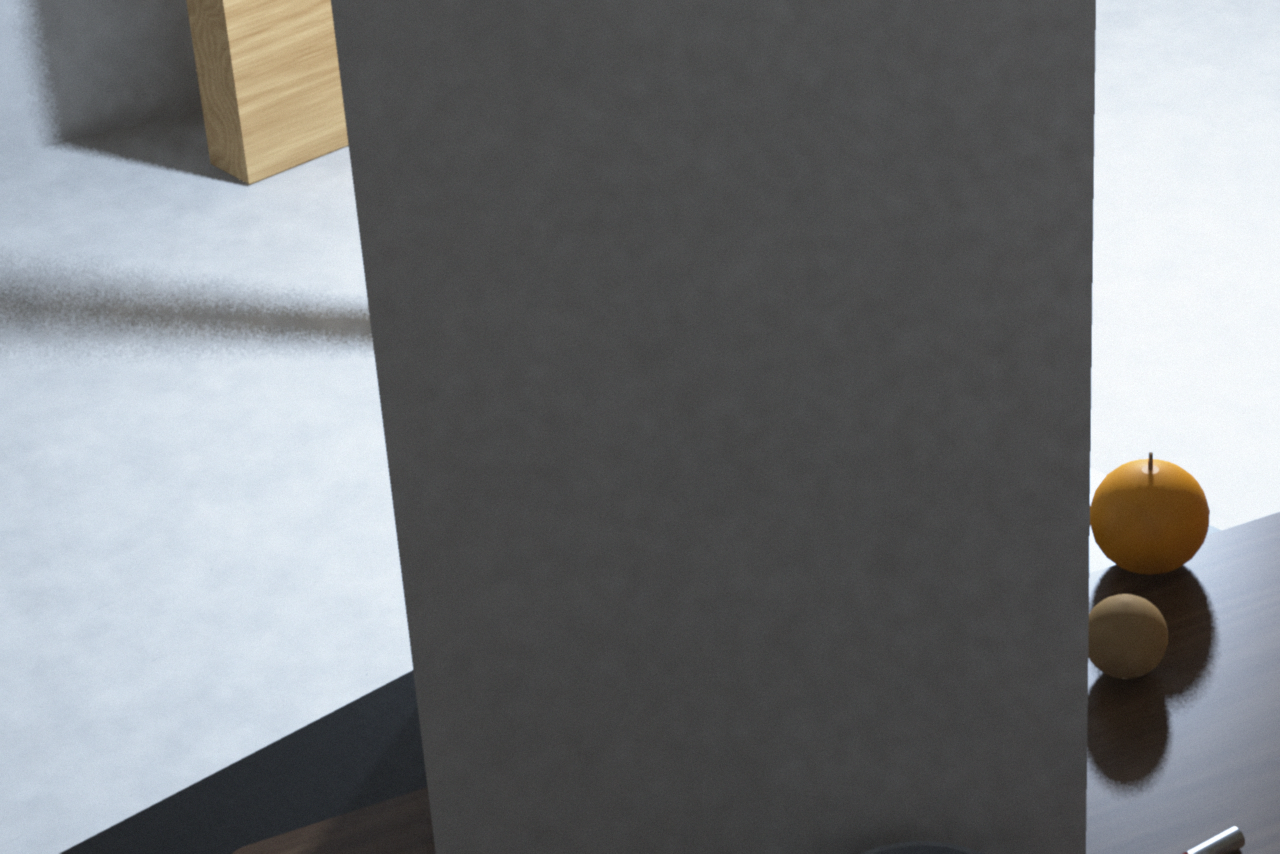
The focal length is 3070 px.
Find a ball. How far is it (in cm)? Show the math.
Position in the image: (1126, 636)
Edges: (1128, 594), (1128, 678)
Apparent size = 678 - 594 = 84 px
Real size ≈ 4.2 cm
Distance from the camera = focal length × real size / apparent size = 3070 × 4.2 / 84 = 153.5 cm
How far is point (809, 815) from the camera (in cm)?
129.6
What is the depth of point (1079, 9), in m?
1.120
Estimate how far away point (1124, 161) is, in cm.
353.8
